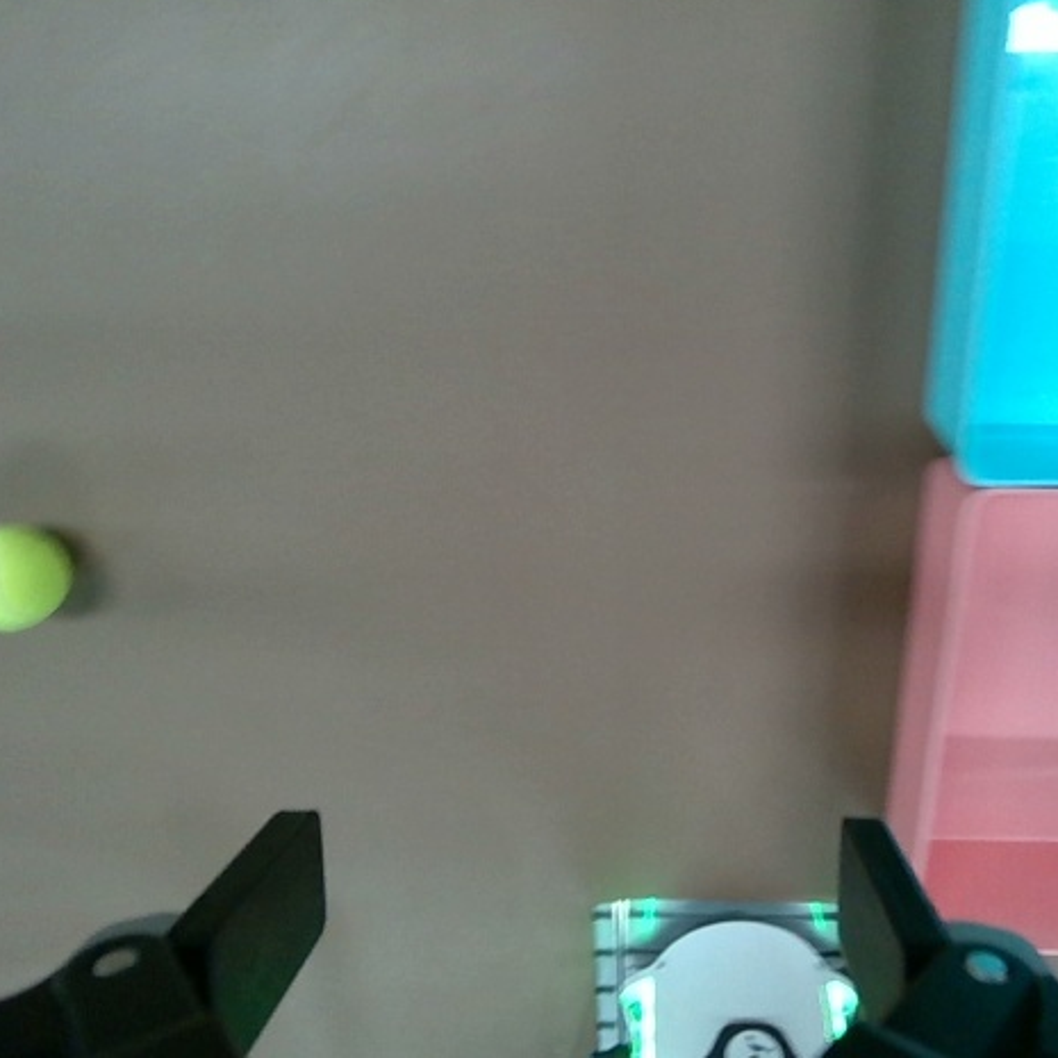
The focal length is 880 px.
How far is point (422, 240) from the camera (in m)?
0.528
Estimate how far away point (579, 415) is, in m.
0.561
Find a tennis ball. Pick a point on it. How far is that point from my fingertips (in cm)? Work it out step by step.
Where the fingertips would meet: pixel (589, 836), depth ≈ 16.4 cm
Tennis ball: pixel (7, 579), depth ≈ 55.0 cm
Ahead = object depth - fingertip depth = 55.0 - 16.4 = 38.6 cm
Right of the fingertips ≈ -39.3 cm
Down from the fingertips ≈ -2.0 cm
Total distance = √(ahead² + right² + down²) = √(38.6² + (-39.3)² + (-2.0)²) = 55.1 cm
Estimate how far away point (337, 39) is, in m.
0.493
